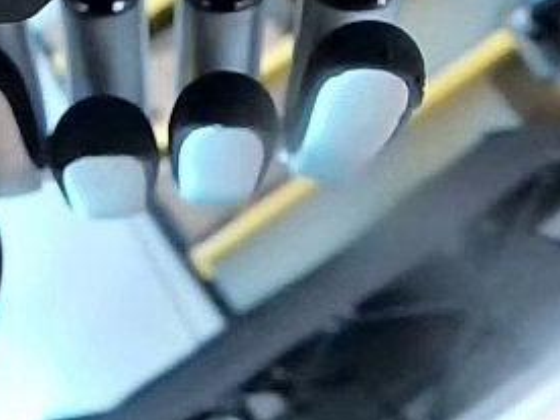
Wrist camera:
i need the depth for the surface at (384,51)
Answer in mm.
About 103 millimetres.
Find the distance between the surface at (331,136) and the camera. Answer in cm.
About 11.4 centimetres.
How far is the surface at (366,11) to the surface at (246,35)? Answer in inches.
About 0.9 inches.
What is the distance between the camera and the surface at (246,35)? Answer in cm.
About 11.8 centimetres.
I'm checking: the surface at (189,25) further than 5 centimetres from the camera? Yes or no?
Yes.
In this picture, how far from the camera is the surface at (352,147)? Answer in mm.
About 116 millimetres.
